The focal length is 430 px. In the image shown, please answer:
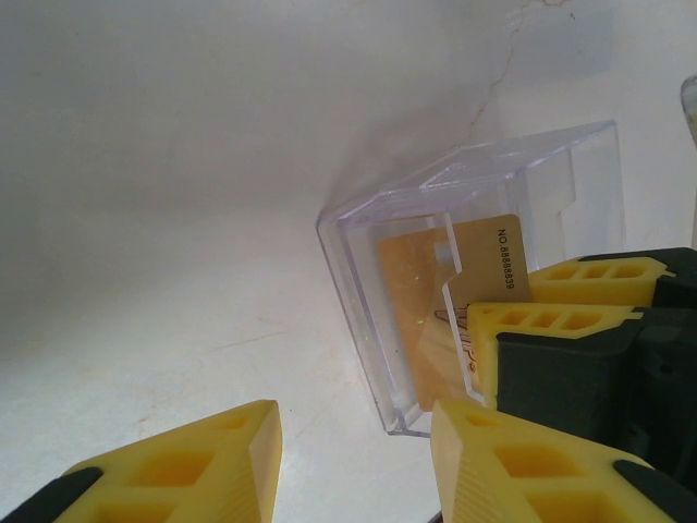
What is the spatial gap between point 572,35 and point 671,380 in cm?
26.5

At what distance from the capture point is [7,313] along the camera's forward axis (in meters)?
0.100

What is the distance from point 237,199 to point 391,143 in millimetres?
75

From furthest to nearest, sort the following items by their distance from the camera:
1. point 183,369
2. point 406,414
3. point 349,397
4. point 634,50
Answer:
point 634,50 > point 406,414 > point 349,397 > point 183,369

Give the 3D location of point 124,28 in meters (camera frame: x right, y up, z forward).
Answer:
(-0.059, 0.061, 0.111)

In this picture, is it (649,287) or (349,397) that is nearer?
(649,287)

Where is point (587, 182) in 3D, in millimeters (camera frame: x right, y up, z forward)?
(179, 59, 318)

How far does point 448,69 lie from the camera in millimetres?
201

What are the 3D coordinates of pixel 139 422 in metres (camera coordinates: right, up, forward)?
(-0.060, -0.046, 0.122)

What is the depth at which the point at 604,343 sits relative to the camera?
11.0 centimetres

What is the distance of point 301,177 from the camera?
15.2 centimetres

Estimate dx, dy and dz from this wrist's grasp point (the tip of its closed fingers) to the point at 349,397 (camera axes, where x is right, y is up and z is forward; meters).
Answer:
(-0.002, -0.021, 0.083)

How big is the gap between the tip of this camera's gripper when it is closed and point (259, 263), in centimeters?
6.8

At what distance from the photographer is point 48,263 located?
10.5cm

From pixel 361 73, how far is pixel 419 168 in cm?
5.0

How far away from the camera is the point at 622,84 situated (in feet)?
1.147

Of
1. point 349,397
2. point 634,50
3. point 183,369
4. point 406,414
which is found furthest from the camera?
point 634,50

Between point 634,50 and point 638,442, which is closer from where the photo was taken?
point 638,442

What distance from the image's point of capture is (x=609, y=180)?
1.138 feet

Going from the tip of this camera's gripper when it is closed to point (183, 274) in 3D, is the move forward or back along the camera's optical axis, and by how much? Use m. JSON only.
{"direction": "forward", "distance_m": 0.034}

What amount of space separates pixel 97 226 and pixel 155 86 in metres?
0.041

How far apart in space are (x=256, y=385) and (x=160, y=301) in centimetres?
4.5

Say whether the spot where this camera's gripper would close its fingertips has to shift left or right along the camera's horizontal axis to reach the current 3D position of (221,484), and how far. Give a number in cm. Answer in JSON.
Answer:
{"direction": "left", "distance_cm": 1.9}

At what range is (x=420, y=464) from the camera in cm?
21.3

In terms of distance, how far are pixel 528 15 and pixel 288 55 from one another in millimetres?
176

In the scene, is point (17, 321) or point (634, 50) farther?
point (634, 50)

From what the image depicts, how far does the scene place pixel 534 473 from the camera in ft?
0.233
